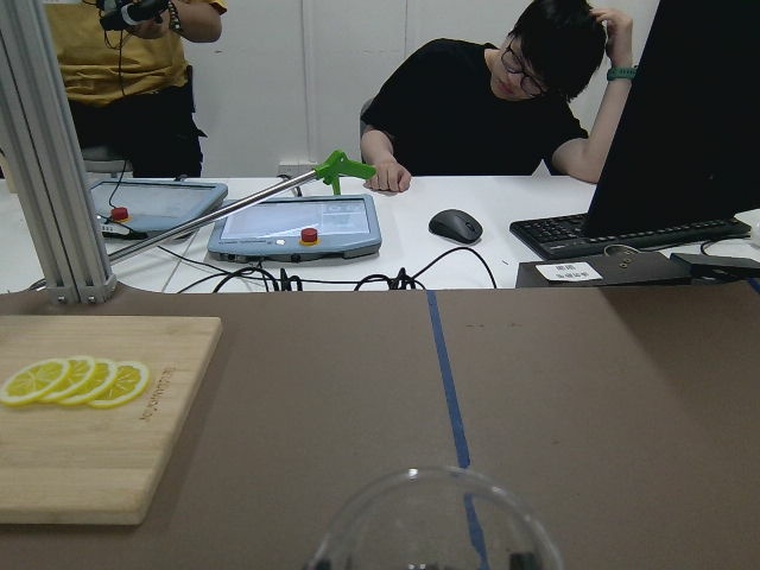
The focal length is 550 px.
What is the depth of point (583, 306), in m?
0.638
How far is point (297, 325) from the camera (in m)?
0.598
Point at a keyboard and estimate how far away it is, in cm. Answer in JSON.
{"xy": [555, 238], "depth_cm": 98.2}
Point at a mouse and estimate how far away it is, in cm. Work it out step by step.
Position in the image: (455, 225)
Endpoints: (432, 217), (481, 233)
Apparent size = sqrt((481 - 432)**2 + (233 - 217)**2) = 52 px
Physical size ~ 9.8 cm
Distance from the camera = focal length * physical size / apparent size = 550 * 9.8 / 52 = 103.7 cm
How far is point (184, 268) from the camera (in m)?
0.910
